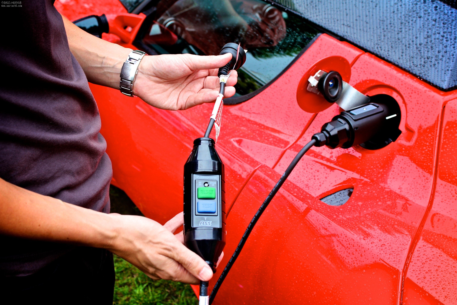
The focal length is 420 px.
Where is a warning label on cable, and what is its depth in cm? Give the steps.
Position in the image: (217, 114)
Edges: (216, 140), (219, 93)
Span in pixels = sqrt((219 - 216)**2 + (140 - 93)**2) = 47 px
Actual span ~ 6.6 cm
Depth = focal length * actual span / span in pixels = 420 * 6.6 / 47 = 59.0 cm
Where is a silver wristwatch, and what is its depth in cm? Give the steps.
Position in the image: (130, 72)
Edges: (124, 94), (136, 50)
Span in pixels = sqrt((136 - 124)**2 + (94 - 50)**2) = 46 px
Actual span ~ 7.1 cm
Depth = focal length * actual span / span in pixels = 420 * 7.1 / 46 = 64.8 cm
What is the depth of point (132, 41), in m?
0.91
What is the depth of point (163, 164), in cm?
75.2
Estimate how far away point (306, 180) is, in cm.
63.3
